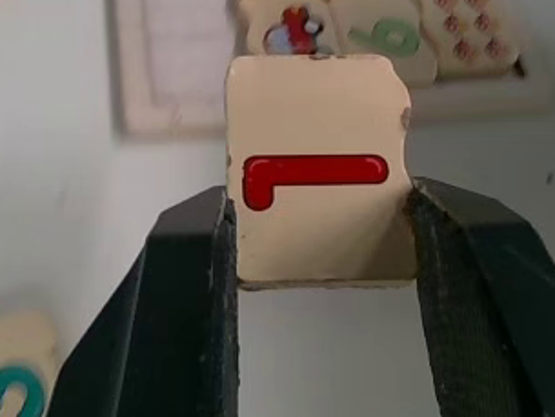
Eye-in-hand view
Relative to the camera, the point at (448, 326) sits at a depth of 8.5 cm.
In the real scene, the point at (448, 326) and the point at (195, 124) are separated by 12.2 cm, point to point.
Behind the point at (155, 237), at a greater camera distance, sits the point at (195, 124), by 11.3 cm.
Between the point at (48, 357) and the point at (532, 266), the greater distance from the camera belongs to the point at (48, 357).
